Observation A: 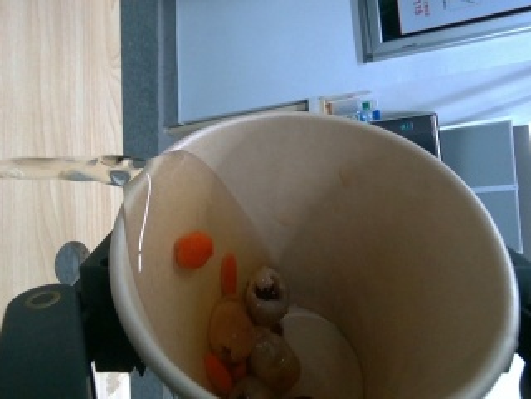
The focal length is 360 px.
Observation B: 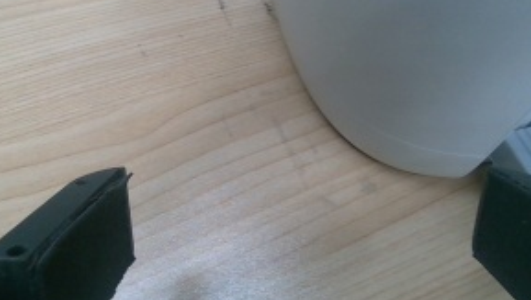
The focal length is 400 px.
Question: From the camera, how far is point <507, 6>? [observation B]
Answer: 8.3 centimetres.

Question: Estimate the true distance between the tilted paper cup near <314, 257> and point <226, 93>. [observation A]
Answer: 152.7 centimetres.

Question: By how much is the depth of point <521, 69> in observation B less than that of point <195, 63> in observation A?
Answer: 152.8 centimetres.

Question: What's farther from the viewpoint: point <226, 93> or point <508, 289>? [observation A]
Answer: Point <226, 93>.

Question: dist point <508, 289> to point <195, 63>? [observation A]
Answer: 171.5 centimetres.

